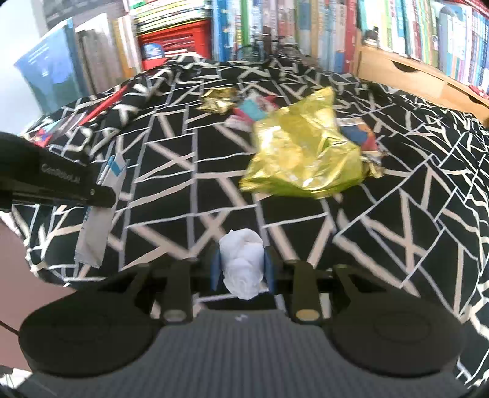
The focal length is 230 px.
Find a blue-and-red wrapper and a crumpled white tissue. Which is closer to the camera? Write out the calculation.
Blue-and-red wrapper: at (359, 135), depth ~ 25.3 cm
Crumpled white tissue: at (243, 263), depth ~ 11.2 cm
Comparison: 11.2 < 25.3
Closer to the camera: crumpled white tissue
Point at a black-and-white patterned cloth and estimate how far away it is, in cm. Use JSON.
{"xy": [214, 190], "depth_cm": 26.1}
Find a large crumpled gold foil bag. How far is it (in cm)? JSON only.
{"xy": [305, 149], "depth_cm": 24.9}
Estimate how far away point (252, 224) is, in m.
0.231
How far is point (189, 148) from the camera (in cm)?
31.8
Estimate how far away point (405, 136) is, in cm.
30.8
